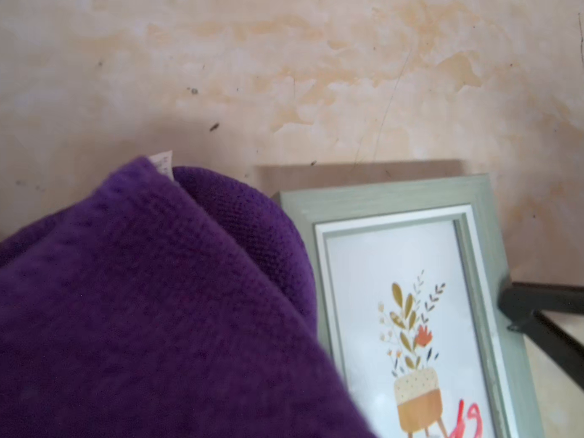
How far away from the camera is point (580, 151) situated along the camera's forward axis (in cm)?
24.5

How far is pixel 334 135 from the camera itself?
0.558 ft

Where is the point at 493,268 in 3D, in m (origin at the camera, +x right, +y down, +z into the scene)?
(0.121, 0.028, 0.173)

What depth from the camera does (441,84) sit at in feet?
0.665

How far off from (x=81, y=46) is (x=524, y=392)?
29.4 cm

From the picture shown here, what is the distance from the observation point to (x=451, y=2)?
8.57 inches

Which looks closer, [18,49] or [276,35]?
[18,49]

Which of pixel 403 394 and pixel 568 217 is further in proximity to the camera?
pixel 568 217

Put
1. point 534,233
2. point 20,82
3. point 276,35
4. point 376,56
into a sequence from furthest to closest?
point 534,233
point 376,56
point 276,35
point 20,82

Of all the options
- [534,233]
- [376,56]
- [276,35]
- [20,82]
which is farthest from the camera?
[534,233]

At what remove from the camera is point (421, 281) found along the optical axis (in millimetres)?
161

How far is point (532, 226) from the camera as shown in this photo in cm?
21.4

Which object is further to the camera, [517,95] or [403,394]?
[517,95]

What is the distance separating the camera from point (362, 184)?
17.0cm

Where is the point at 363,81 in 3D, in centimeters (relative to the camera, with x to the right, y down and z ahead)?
(4.6, -8.4, 18.2)

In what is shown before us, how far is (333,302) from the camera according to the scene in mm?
143

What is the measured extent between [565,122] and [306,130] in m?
0.241

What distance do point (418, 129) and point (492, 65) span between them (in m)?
0.098

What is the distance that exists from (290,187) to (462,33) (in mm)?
188

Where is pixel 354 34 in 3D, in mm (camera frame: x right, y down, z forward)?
(41, -115, 185)

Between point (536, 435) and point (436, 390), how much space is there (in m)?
0.067

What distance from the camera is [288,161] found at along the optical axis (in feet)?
0.521

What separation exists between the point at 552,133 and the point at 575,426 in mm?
204
